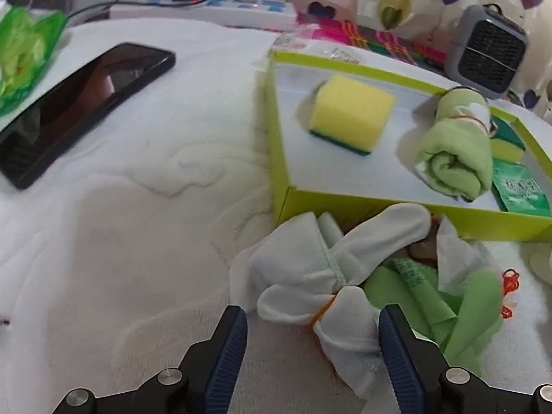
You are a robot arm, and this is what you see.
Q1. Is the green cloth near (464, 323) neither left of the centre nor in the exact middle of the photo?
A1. yes

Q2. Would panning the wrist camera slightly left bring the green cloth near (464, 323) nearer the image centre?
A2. no

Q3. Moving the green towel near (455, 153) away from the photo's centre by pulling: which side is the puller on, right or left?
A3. right

